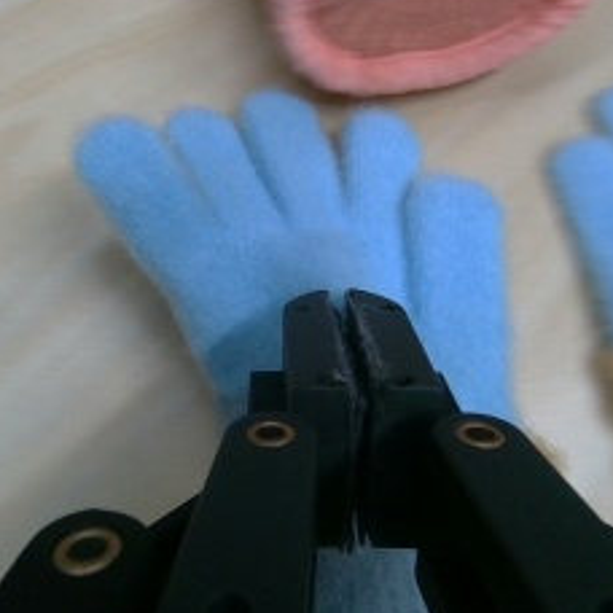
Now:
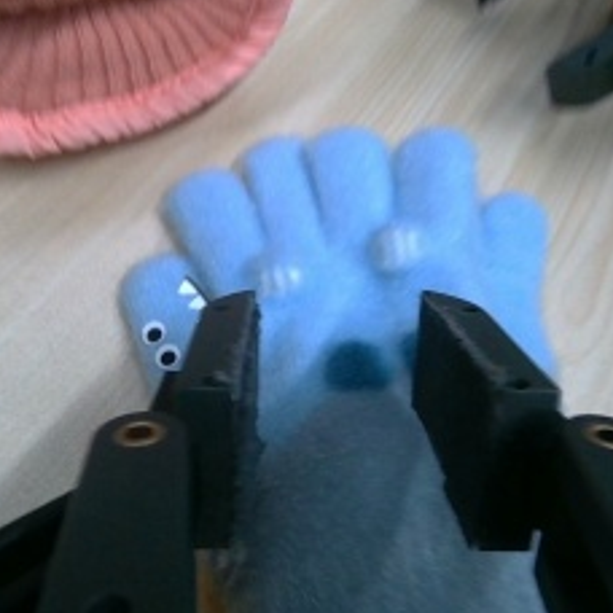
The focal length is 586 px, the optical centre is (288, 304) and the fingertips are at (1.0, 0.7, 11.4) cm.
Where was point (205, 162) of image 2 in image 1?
[494, 120]
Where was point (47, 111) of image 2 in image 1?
[380, 57]
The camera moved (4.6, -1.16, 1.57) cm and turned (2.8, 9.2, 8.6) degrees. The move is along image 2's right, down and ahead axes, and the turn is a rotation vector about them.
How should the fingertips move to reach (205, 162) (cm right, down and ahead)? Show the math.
Match in image 1: (494, 120)
Lens distortion: small
Corrected for the turn = (494, 120) rotated by (-2.8, -9.2, -8.6) degrees = (366, 137)
Disparity in x = 366 − 205 = 161 px
Pixels from centre = 366 − 288 = 78 px
Depth = (focal length × move right − pixels from centre × move ahead) / disparity = (586 × 4.6 − 78 × 1.57) / 161 = (2695.6 − 122.46) / 161 = 2573.14 / 161 = 16.0 cm
Right of the camera = (x − centre x) × depth / focal length = (205 − 288) × 16.0 / 586 = -2.3 cm
Down from the camera = (y − centre y) × depth / focal length = (162 − 304) × 16.0 / 586 = -3.9 cm
From the fingertips = (right, down, depth) − fingertips = (-2.3, -3.9, 16.0) − (1.0, 0.7, 11.4) = (-3.3, -4.6, 4.6) cm
Between the fingers? no
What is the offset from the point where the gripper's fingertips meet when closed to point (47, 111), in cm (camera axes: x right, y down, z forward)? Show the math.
Match in image 1: (380, 57)
Lens distortion: small
Corrected for the turn = (380, 57) rotated by (-2.8, -9.2, -8.6) degrees = (250, 88)
Disparity in x = 250 − 47 = 203 px
Pixels from centre = 250 − 288 = -38 px
Depth = (focal length × move right − pixels from centre × move ahead) / disparity = (586 × 4.6 − (-38) × 1.57) / 203 = (2695.6 − (-59.66)) / 203 = 2755.26 / 203 = 13.6 cm
Right of the camera = (x − centre x) × depth / focal length = (47 − 288) × 13.6 / 586 = -5.6 cm
Down from the camera = (y − centre y) × depth / focal length = (111 − 304) × 13.6 / 586 = -4.5 cm
From the fingertips = (right, down, depth) − fingertips = (-5.6, -4.5, 13.6) − (1.0, 0.7, 11.4) = (-6.6, -5.2, 2.2) cm
Between the fingers? no
